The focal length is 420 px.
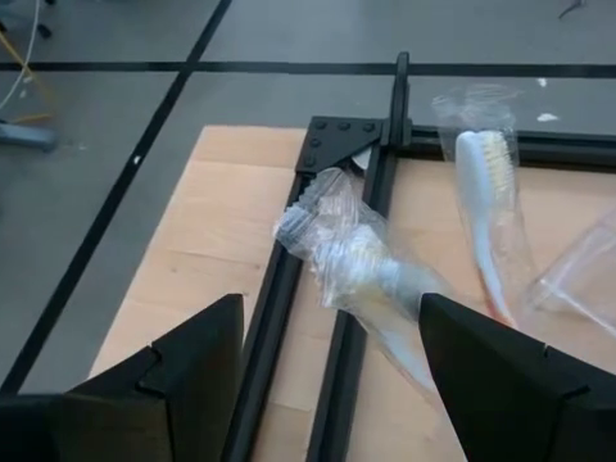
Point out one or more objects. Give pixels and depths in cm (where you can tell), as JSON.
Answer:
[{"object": "wrapped pale toothbrush", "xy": [485, 205], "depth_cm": 15.4}, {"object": "crumpled clear wrapper", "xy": [347, 257]}]

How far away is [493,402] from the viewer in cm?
7.5

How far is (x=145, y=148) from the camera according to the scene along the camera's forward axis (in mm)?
1667

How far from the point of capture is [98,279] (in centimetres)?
136.0

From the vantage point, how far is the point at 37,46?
228.0 cm

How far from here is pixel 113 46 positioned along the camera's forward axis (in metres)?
2.12

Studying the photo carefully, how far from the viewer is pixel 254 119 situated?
1.64m

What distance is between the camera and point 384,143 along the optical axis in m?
0.33

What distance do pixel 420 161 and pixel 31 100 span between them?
2258 millimetres

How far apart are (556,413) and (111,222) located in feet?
5.28

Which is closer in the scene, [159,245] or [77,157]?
[159,245]

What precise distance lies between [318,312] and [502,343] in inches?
8.66

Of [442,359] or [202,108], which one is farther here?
[202,108]

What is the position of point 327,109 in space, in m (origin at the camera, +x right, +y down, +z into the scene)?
(0.074, -0.460, 1.587)

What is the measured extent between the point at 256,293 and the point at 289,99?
1465mm

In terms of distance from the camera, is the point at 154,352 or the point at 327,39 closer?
the point at 154,352

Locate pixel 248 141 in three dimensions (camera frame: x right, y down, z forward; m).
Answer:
(-0.056, -0.084, 0.389)

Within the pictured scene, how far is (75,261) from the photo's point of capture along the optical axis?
1.41m
